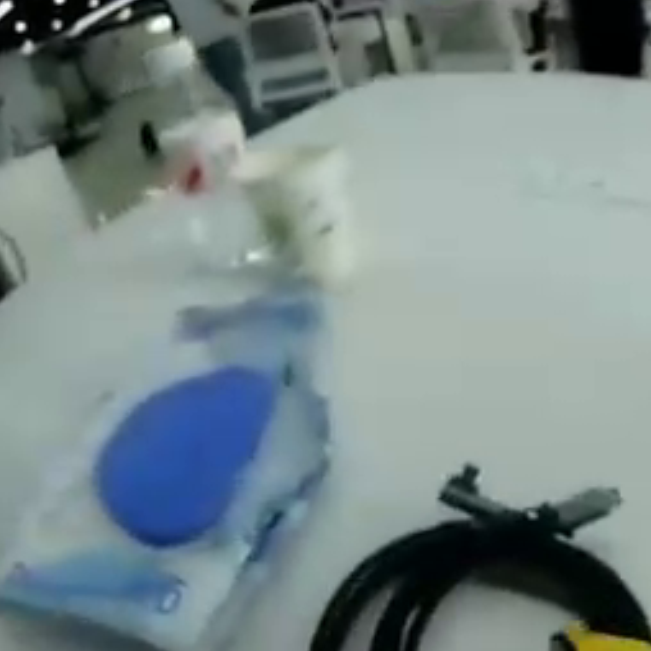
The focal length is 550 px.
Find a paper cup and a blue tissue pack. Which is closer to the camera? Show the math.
Paper cup: at (298, 198), depth ~ 31.0 cm
Blue tissue pack: at (157, 529), depth ~ 20.5 cm
Comparison: 20.5 < 31.0
Closer: blue tissue pack
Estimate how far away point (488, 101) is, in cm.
63.0
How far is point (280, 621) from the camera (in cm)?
17.8
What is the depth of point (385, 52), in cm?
292.6
